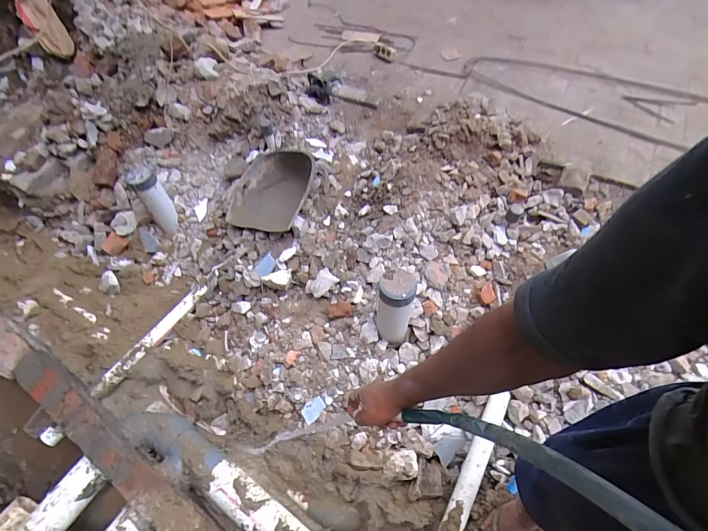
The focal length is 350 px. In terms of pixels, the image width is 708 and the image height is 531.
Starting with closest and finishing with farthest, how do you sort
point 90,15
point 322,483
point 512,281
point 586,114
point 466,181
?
point 322,483 < point 512,281 < point 466,181 < point 586,114 < point 90,15

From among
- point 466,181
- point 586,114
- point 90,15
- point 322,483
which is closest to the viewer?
point 322,483

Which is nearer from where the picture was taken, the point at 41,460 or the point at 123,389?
the point at 123,389

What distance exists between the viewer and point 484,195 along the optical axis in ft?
4.847

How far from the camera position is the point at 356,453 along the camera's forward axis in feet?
3.727

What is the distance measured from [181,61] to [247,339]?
144.7 cm

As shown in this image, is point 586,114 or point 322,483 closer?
point 322,483

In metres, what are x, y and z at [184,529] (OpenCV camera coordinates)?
(-0.480, 0.746, 0.997)

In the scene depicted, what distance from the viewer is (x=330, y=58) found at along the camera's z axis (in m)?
2.163

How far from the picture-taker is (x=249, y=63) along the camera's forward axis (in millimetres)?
1969

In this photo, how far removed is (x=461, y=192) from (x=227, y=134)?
1.239m

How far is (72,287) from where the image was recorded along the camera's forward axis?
1718 millimetres

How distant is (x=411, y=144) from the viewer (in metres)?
1.701

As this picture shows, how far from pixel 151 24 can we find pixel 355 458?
7.999ft

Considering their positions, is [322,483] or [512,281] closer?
[322,483]

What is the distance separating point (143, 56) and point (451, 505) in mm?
2429

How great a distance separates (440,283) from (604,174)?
34.92 inches

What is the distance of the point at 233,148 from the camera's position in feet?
6.257

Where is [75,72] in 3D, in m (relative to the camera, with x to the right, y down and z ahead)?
(-1.592, -1.101, 2.014)

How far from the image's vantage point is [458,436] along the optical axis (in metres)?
1.173

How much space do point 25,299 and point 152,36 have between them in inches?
59.33

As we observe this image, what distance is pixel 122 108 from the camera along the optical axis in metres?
1.822

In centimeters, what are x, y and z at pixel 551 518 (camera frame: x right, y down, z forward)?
(35.4, 45.3, 63.3)
